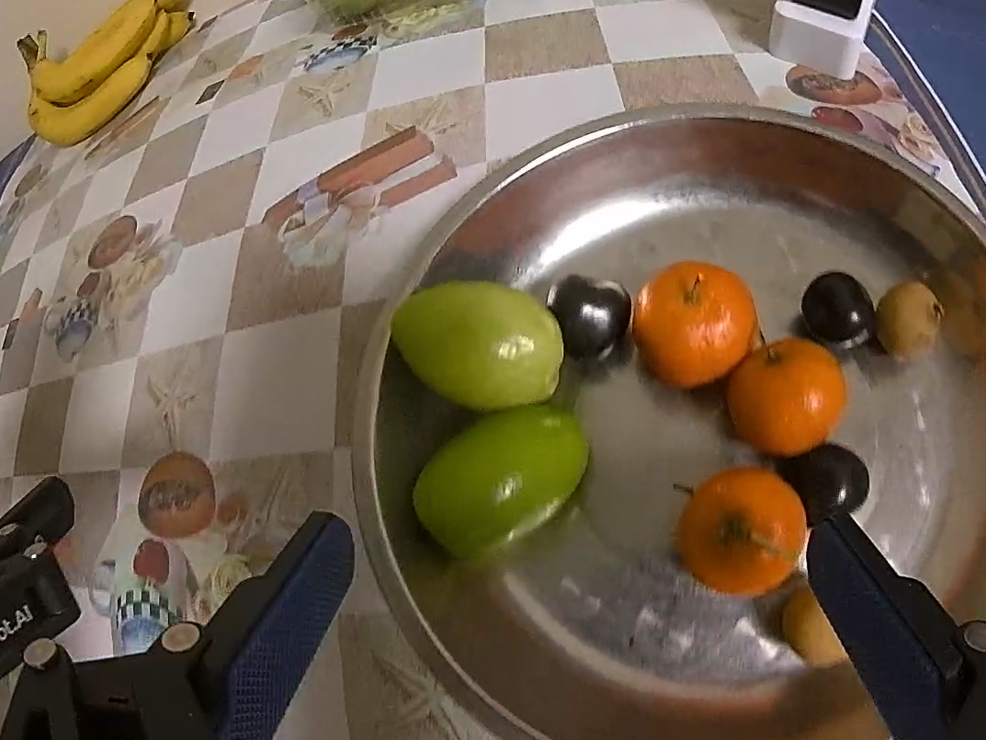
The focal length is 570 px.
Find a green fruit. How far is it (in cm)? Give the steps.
Position in the image: (504, 476)
Edges: (417, 518), (583, 435)
Size in pixels = √((583 - 417)² + (518 - 435)²) = 186 px
True size ≈ 5.4 cm
Depth = focal length · true size / size in pixels = 570 · 5.4 / 186 = 16.5 cm
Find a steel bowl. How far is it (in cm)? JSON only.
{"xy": [642, 684], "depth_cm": 14.9}
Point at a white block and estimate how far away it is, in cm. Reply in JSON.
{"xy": [821, 40], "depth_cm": 22.9}
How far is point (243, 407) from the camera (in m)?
0.206
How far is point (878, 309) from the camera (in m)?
0.175
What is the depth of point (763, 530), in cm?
13.4
